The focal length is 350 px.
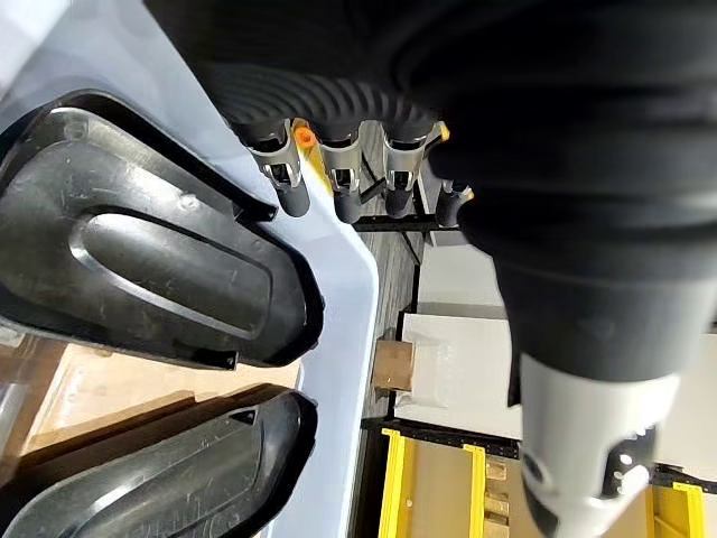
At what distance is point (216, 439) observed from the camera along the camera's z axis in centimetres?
31.3

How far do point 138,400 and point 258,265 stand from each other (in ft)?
0.495

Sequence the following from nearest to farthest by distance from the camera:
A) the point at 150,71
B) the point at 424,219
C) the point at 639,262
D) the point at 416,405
the point at 639,262
the point at 150,71
the point at 424,219
the point at 416,405

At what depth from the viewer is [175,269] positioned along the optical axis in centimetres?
27.2

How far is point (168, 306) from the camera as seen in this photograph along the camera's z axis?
10.49 inches

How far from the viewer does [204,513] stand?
304 mm

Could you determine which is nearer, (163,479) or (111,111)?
(111,111)

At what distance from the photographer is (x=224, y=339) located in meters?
0.310

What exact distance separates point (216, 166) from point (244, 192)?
2.9cm

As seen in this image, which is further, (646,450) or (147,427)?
(147,427)

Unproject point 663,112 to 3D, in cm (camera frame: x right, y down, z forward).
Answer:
(4.1, -2.4, 4.9)

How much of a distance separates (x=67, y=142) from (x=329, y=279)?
0.304 meters

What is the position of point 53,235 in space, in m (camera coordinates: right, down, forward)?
(-0.183, -0.031, 0.206)

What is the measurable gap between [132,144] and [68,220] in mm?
66

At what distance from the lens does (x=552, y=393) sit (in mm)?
73

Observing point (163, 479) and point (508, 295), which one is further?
point (163, 479)

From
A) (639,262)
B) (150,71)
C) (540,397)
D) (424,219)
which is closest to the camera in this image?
(639,262)

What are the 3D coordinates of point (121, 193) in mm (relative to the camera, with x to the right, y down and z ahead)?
(-165, -64, 239)

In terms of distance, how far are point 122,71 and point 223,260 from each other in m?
0.146

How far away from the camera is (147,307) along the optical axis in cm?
25.2

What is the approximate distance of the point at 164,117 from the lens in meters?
0.246

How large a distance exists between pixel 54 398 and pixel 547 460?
0.881 ft

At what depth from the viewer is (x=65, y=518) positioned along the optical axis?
21.1 cm
